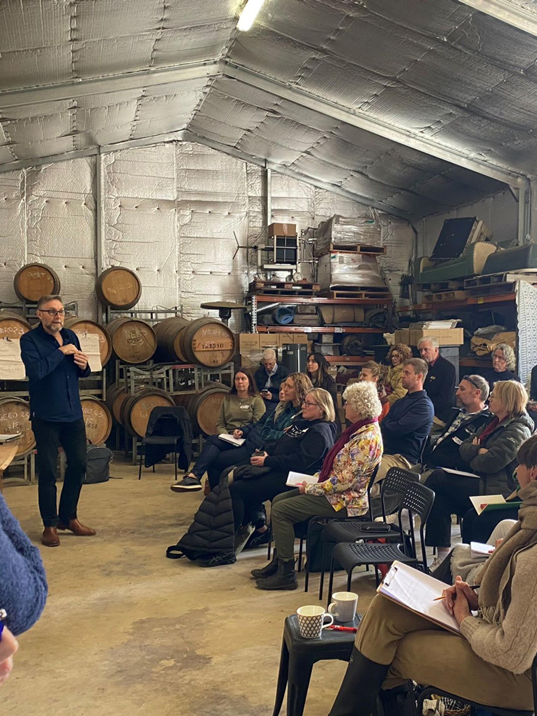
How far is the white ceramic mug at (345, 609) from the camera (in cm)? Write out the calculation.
Endpoints: (343, 591), (343, 624)
True size: about 12.8 cm
Apparent size = 624 - 591 = 33 px
Focal length: about 690 px
Depth = focal length * true size / apparent size = 690 * 12.8 / 33 = 267.6 cm
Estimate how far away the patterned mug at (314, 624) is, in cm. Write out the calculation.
Endpoints: (297, 620), (333, 620)
True size: about 13.2 cm
Apparent size = 333 - 297 = 36 px
Depth = focal length * true size / apparent size = 690 * 13.2 / 36 = 253.0 cm
